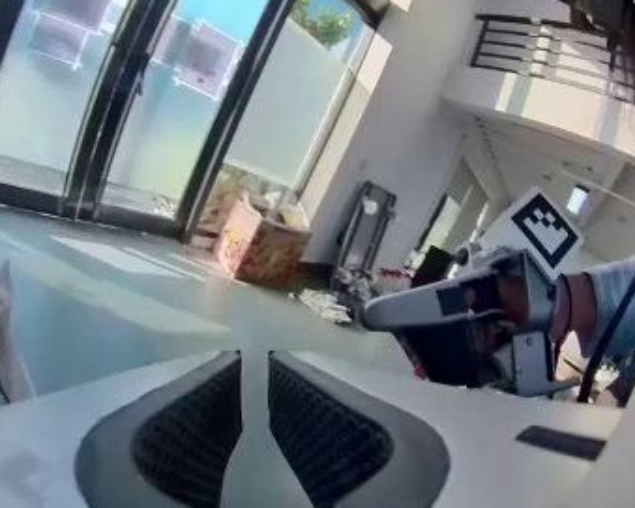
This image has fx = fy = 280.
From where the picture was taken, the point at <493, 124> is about 337 centimeters away.
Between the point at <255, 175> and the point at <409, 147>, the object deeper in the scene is the point at <409, 147>.
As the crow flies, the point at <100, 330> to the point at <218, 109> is 161 centimeters.
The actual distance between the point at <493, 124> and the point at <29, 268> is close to 481 centimeters.
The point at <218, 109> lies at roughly 175 centimeters from the camera.
